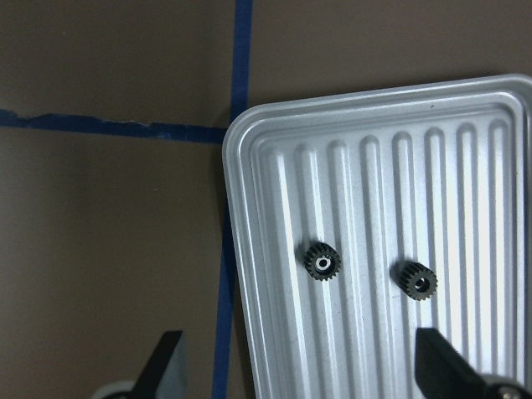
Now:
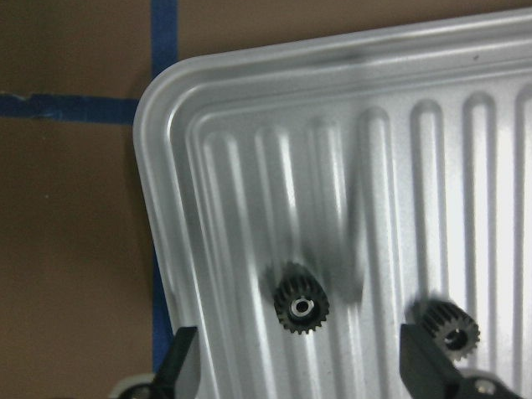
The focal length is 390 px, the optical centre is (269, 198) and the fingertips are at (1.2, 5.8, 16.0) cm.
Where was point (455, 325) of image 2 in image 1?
[421, 275]
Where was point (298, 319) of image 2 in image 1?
[321, 271]
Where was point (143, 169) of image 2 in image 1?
[226, 172]
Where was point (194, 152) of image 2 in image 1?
[255, 161]
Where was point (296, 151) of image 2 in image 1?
[320, 162]
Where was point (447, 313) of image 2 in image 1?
[416, 268]
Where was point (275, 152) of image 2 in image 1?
[307, 163]
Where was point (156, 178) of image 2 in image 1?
[232, 178]
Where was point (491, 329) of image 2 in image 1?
[446, 280]
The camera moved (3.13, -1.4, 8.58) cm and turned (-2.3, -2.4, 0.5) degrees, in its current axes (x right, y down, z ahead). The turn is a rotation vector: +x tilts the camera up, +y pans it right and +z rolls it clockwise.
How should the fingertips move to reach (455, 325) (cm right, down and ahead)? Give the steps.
Same point in image 1: (421, 275)
Lens distortion: small
Without the rotation = (421, 275) rotated by (2.3, 2.4, -0.5) degrees = (440, 259)
Parallax in y = 259 - 325 = -66 px
Pixels from centre = 259 - 198 = 61 px
Depth = (focal length * move down - pixels from centre * move ahead) / parallax = (390 * (-1.4) - 61 * 8.58) / (-66) = (-546 - 523.38) / (-66) = -1069.38 / (-66) = 16.2 cm
Right of the camera = (x - centre x) * depth / focal length = (455 - 269) * 16.2 / 390 = 7.7 cm
Down from the camera = (y - centre y) * depth / focal length = (325 - 198) * 16.2 / 390 = 5.3 cm
From the fingertips = (right, down, depth) - fingertips = (7.7, 5.3, 16.2) - (1.2, 5.8, 16.0) = (6.5, -0.5, 0.2) cm
Between the fingers? no
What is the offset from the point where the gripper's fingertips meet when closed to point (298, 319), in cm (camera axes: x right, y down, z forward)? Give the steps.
Same point in image 1: (321, 271)
Lens distortion: small
Without the rotation = (321, 271) rotated by (2.3, 2.4, -0.5) degrees = (338, 255)
Parallax in y = 255 - 319 = -64 px
Pixels from centre = 255 - 198 = 57 px
Depth = (focal length * move down - pixels from centre * move ahead) / parallax = (390 * (-1.4) - 57 * 8.58) / (-64) = (-546 - 489.06) / (-64) = -1035.06 / (-64) = 16.2 cm
Right of the camera = (x - centre x) * depth / focal length = (298 - 269) * 16.2 / 390 = 1.2 cm
Down from the camera = (y - centre y) * depth / focal length = (319 - 198) * 16.2 / 390 = 5.0 cm
From the fingertips = (right, down, depth) - fingertips = (1.2, 5.0, 16.2) - (1.2, 5.8, 16.0) = (0.0, -0.8, 0.2) cm
Between the fingers? yes
